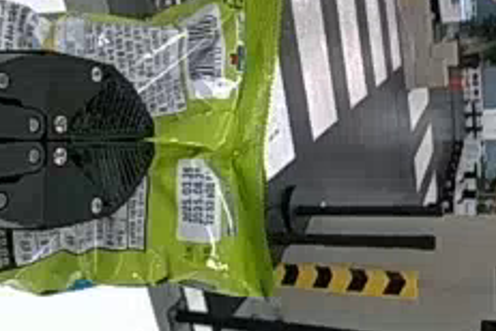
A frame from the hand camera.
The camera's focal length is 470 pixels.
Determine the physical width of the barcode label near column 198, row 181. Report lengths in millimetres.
approx. 16 millimetres
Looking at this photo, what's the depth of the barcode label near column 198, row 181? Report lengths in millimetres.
approx. 188 millimetres
